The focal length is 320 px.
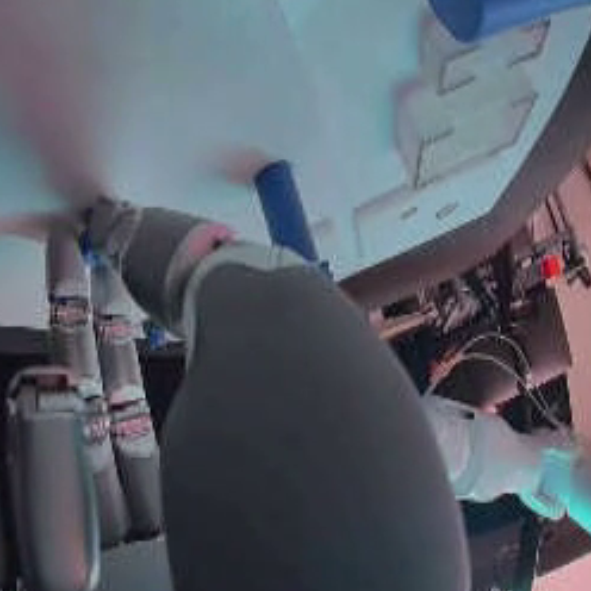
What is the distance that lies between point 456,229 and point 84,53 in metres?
0.390

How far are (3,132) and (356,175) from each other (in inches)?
6.60

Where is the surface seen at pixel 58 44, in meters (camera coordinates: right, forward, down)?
(-0.052, 0.056, -0.053)

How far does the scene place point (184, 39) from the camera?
0.077 m

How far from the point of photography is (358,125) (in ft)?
0.477

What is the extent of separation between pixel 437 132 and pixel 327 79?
0.185ft

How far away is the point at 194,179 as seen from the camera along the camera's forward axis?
0.425 feet

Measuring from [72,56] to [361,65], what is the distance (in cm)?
9.7

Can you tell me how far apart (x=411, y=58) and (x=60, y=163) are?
5.29 inches

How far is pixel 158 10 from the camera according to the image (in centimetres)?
6.6

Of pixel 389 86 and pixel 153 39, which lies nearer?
pixel 153 39

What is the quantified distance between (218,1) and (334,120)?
0.072 m

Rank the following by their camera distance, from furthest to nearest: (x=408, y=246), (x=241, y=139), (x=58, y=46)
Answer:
(x=408, y=246) → (x=241, y=139) → (x=58, y=46)

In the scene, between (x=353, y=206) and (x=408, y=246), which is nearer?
(x=353, y=206)

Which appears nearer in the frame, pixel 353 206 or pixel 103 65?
pixel 103 65

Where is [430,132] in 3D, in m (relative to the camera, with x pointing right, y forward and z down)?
(0.063, 0.139, -0.058)

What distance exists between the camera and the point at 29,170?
0.079 meters

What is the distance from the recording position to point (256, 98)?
0.109 meters

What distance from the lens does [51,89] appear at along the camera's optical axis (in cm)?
6.4

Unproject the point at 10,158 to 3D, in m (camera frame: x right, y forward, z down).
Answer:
(-0.085, 0.071, -0.040)

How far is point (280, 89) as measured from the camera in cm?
11.0

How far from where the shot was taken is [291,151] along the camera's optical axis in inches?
5.64

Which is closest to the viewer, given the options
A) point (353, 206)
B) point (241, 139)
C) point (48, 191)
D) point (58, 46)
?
point (58, 46)
